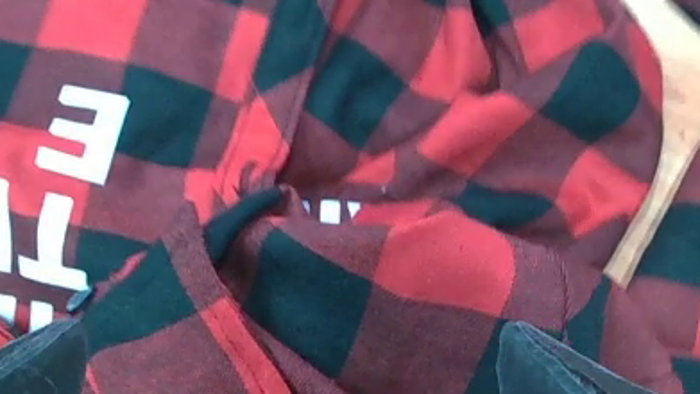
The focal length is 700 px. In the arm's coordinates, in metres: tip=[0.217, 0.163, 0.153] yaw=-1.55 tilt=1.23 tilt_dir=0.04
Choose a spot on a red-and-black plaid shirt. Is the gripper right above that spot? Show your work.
Red-and-black plaid shirt: pixel (317, 106)
Spot straight below the gripper: (303, 380)
Error right in the picture ≈ 0.001 m
Error up in the picture ≈ 0.127 m
Picture right, in the arm's axes = (cos(yaw), sin(yaw)) = (cos(-1.55), sin(-1.55)) = (0.021, -1.000)
Picture up, in the arm's axes = (-sin(yaw), cos(yaw)) = (1.000, 0.021)
Move = error right × picture right + error up × picture up = 0.001 × (0.021, -1.000) + 0.127 × (1.000, 0.021) = (0.127, 0.002) m
Goal = tip + move = (0.217, 0.163) + (0.127, 0.002) = (0.344, 0.165) m
Length of the move = √(0.127² + 0.002²) = 0.127 m
Lined up (within 0.02 m)? 0.127 ≥ 0.02, so no
